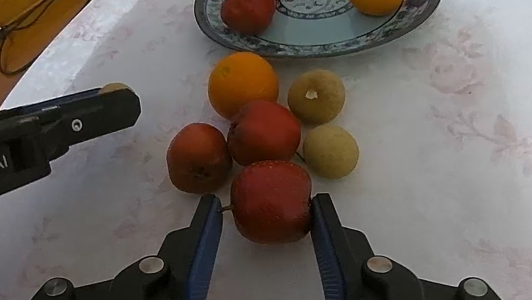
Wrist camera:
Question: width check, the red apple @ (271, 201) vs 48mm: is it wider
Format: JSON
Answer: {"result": false}

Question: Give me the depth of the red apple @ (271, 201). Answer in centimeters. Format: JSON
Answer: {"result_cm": 11.0}

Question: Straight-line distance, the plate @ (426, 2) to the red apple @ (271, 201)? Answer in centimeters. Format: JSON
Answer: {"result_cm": 15.5}

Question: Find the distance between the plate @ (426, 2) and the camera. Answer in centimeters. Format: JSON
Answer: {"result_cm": 17.7}

